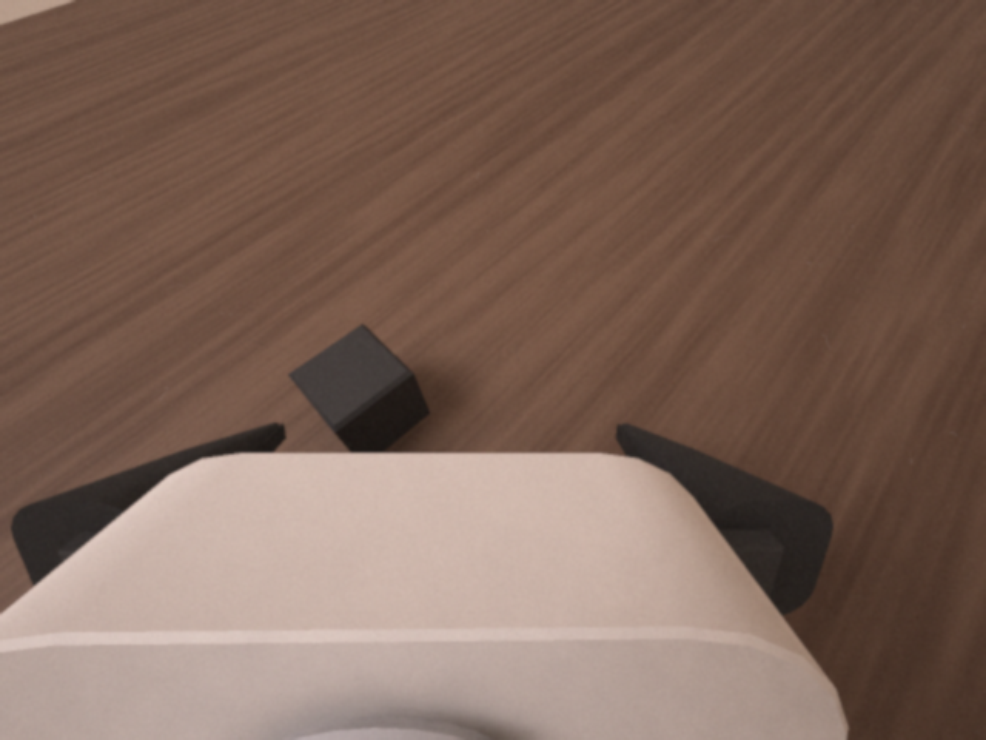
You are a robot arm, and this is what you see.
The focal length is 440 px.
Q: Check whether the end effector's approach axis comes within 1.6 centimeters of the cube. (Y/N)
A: N.
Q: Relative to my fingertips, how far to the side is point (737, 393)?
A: Compared with the fingertips, point (737, 393) sits off to the side by 11.0 centimeters to the right.
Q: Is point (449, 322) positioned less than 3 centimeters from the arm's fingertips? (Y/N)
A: N.
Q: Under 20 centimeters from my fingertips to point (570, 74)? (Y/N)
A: N.
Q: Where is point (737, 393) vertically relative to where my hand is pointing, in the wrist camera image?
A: The gripper's vertical error to point (737, 393), expressed in its own frame, is 0.1 centimeters up.
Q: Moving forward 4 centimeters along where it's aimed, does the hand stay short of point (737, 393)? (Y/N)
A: N.
